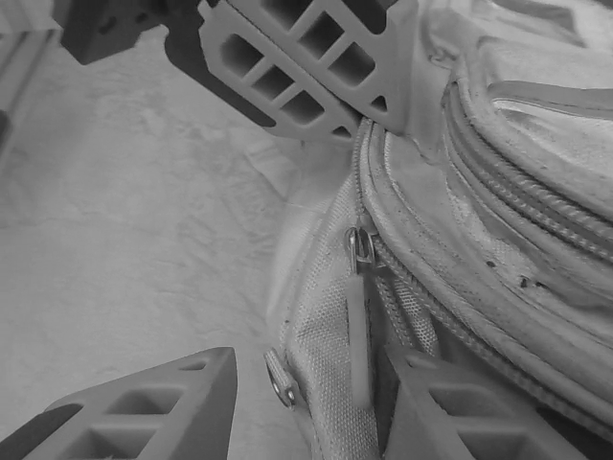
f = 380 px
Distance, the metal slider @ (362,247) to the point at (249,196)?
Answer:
~16.9cm
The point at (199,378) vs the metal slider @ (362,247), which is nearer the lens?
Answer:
Closer: the point at (199,378)
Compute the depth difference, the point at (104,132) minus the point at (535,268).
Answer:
Roughly 23.1cm farther from the camera.
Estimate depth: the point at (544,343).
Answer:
6.7cm, roughly.
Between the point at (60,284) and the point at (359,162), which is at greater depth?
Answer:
The point at (60,284), by depth.
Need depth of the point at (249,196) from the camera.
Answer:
25.3cm or so.
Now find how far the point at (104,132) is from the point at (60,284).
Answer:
Straight line: 15.4cm.
